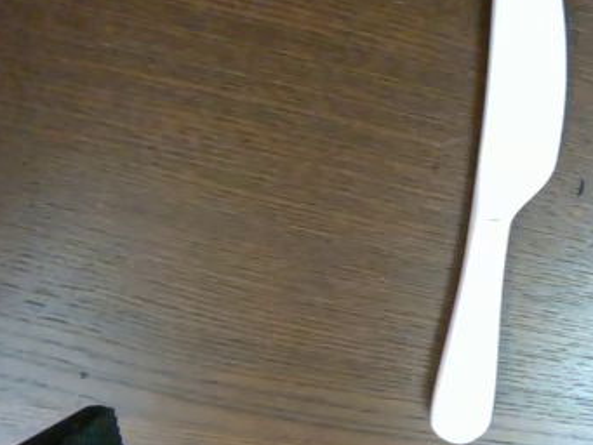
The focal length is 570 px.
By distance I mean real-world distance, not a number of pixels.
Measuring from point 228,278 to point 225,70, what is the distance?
65mm

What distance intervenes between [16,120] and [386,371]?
0.446 feet

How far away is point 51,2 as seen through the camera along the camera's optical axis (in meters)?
0.15

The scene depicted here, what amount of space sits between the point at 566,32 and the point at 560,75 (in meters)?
0.01

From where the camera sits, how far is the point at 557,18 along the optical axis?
13.5 centimetres

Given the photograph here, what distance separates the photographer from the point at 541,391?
19.4 cm

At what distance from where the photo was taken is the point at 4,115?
0.17 metres

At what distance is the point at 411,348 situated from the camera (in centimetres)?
19.0

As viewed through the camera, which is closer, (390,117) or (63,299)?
(390,117)

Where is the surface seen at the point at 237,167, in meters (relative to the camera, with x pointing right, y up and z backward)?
(-0.016, 0.015, -0.165)

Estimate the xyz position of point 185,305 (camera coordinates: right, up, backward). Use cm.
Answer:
(-3.5, -2.7, -19.0)

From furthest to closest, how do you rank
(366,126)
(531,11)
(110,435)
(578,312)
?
(578,312) → (366,126) → (531,11) → (110,435)

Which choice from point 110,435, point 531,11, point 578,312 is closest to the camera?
point 110,435

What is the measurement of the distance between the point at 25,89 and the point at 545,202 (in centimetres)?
14.7

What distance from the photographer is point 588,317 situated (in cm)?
17.7

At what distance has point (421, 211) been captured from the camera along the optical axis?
0.17 metres

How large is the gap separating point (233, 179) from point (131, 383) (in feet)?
0.29

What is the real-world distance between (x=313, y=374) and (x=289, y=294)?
35mm

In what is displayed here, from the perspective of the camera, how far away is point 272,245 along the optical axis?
6.92 inches

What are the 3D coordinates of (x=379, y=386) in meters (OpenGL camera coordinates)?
(0.030, -0.059, -0.199)

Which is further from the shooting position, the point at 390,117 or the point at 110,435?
the point at 390,117

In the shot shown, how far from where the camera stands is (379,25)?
0.14m

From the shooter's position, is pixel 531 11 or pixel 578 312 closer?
pixel 531 11
